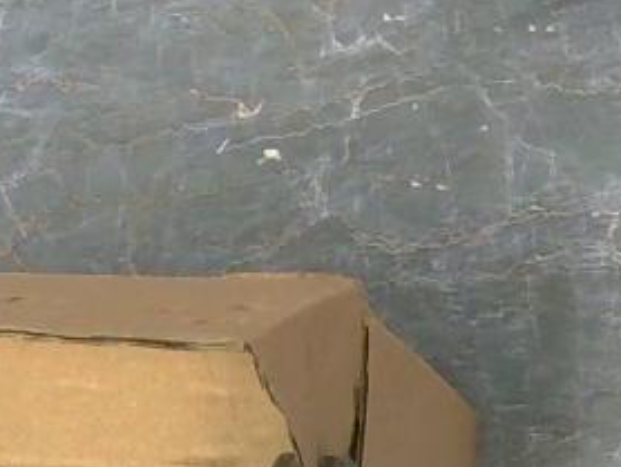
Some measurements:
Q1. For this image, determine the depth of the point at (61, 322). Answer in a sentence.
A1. I'd say 17.0 centimetres.

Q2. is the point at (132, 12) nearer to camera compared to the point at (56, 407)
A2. No

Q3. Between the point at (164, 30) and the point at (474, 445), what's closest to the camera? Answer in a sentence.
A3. The point at (474, 445) is closer.

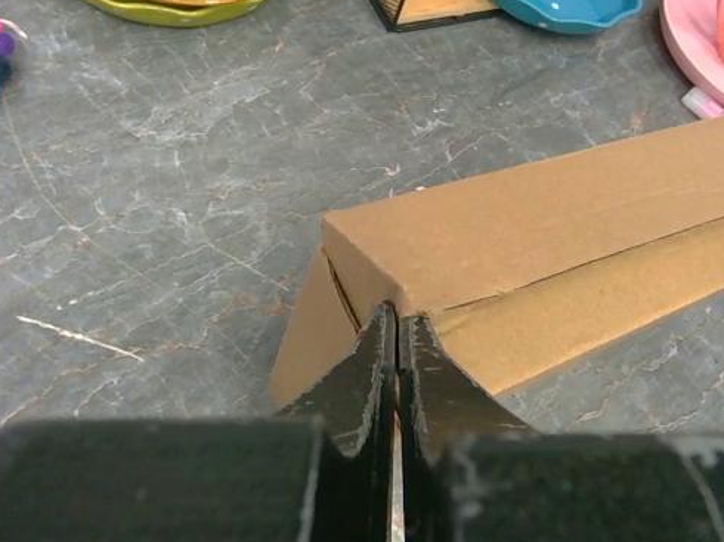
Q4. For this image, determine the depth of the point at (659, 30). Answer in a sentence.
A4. I'd say 55.3 centimetres.

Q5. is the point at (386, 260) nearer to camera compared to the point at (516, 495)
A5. No

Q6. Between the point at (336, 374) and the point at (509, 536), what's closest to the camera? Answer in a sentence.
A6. The point at (509, 536) is closer.

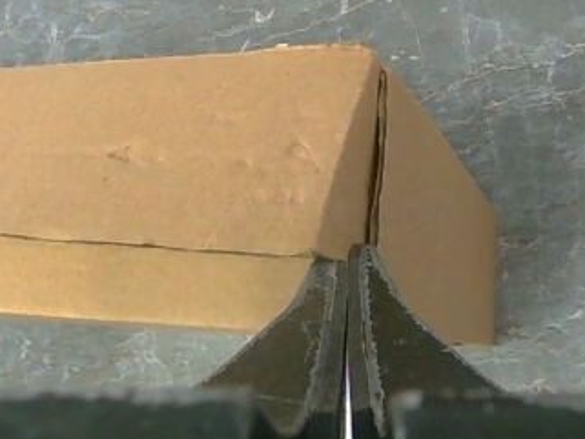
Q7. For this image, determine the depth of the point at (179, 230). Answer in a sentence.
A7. I'd say 15.0 centimetres.

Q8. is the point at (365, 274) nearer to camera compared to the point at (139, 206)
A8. Yes

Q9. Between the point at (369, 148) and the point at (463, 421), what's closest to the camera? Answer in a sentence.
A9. The point at (463, 421) is closer.

